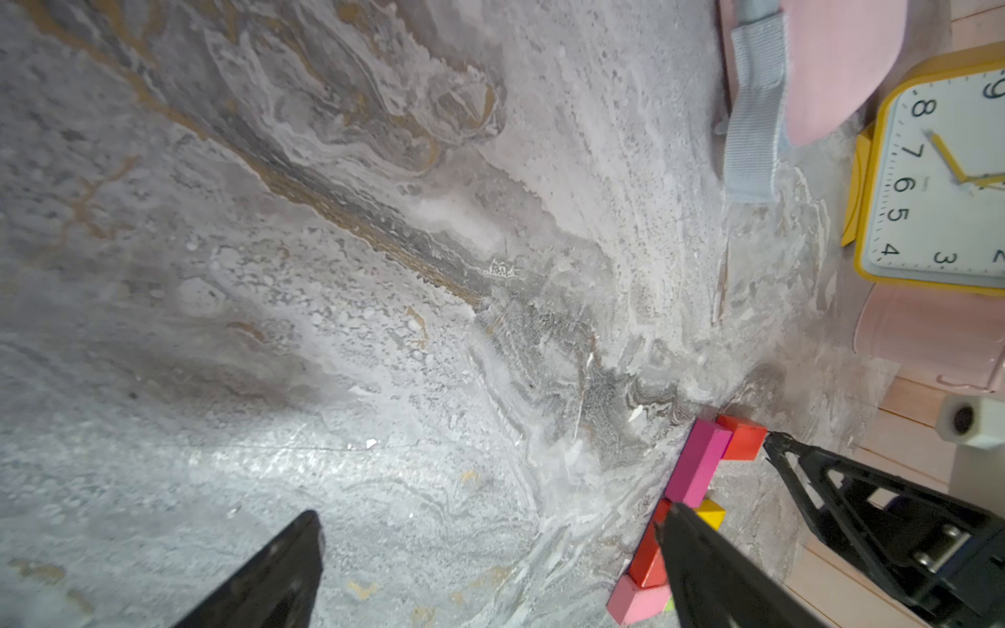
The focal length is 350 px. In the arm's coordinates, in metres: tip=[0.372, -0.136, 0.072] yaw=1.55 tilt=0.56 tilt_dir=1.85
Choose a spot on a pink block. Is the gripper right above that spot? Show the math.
Pink block: pixel (710, 437)
Where the gripper would land: (422, 417)
Gap right in the picture ~ 0.202 m
Gap up in the picture ~ -0.072 m
Picture right, in the arm's axes = (cos(yaw), sin(yaw)) = (cos(1.55), sin(1.55)) = (0.021, 1.000)
Picture up, in the arm's axes = (-sin(yaw), cos(yaw)) = (-1.000, 0.021)
Move = gap right * picture right + gap up * picture up = 0.202 * (0.021, 1.000) + (-0.072) * (-1.000, 0.021) = (0.076, 0.200) m
Target = tip + move = (0.372, -0.136) + (0.076, 0.200) = (0.448, 0.064) m
Distance to move = sqrt(0.076**2 + 0.200**2) = 0.214 m
Lined up (within 0.02 m)? 0.214 >= 0.02, so no
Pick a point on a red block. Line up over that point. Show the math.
Red block: pixel (748, 430)
Where the gripper would land: (422, 417)
Gap right in the picture ~ 0.253 m
Gap up in the picture ~ -0.082 m
Picture right, in the arm's axes = (cos(yaw), sin(yaw)) = (cos(1.55), sin(1.55)) = (0.021, 1.000)
Picture up, in the arm's axes = (-sin(yaw), cos(yaw)) = (-1.000, 0.021)
Move = gap right * picture right + gap up * picture up = 0.253 * (0.021, 1.000) + (-0.082) * (-1.000, 0.021) = (0.087, 0.251) m
Target = tip + move = (0.372, -0.136) + (0.087, 0.251) = (0.459, 0.115) m
Distance to move = sqrt(0.087**2 + 0.251**2) = 0.266 m
Already lined up (within 0.02 m)? 0.266 >= 0.02, so no
